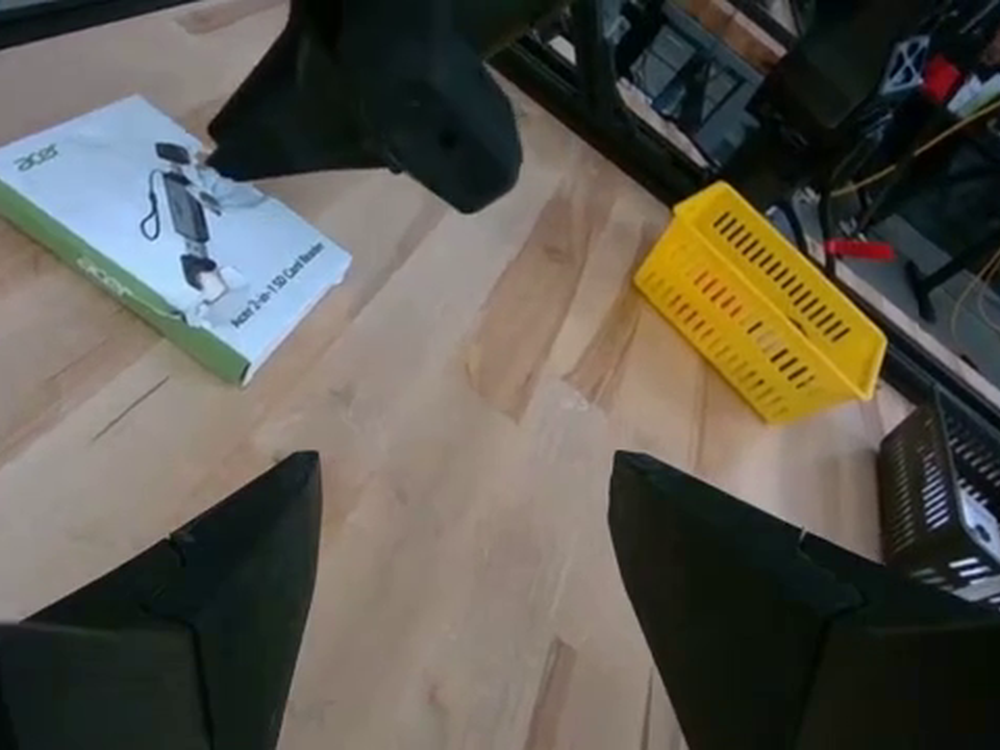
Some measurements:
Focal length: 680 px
**Identify whichever of the yellow basket and the box lies farther from the camera.**
In terms of distance to the camera, between the yellow basket and the box the larger belongs to the yellow basket.

**Could you work out the distance between the yellow basket located at (744,294) and the box located at (203,253)?**
The straight-line distance between the yellow basket located at (744,294) and the box located at (203,253) is 0.302 meters.

**wondering how long the box is**
End to end, the box spans about 0.114 meters.

